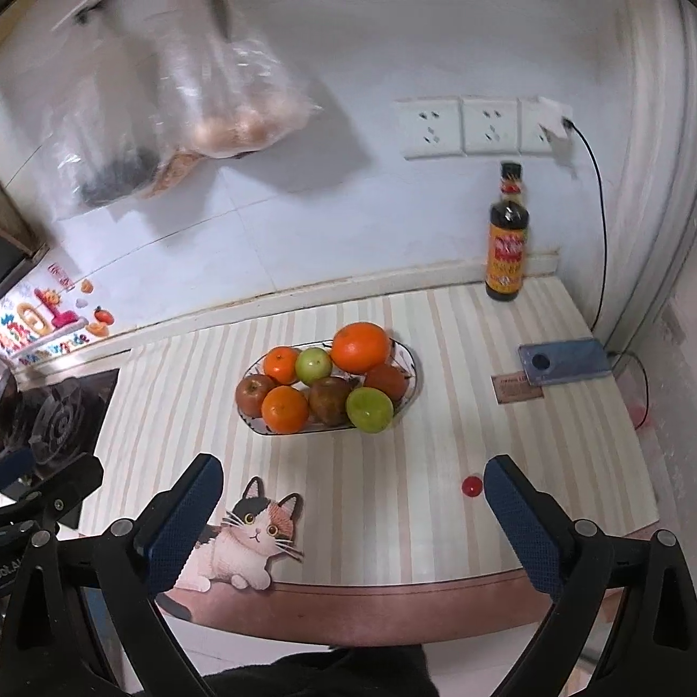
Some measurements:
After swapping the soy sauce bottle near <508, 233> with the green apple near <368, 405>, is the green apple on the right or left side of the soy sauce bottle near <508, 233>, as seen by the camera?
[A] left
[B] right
B
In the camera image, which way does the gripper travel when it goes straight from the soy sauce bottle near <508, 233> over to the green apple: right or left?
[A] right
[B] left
B
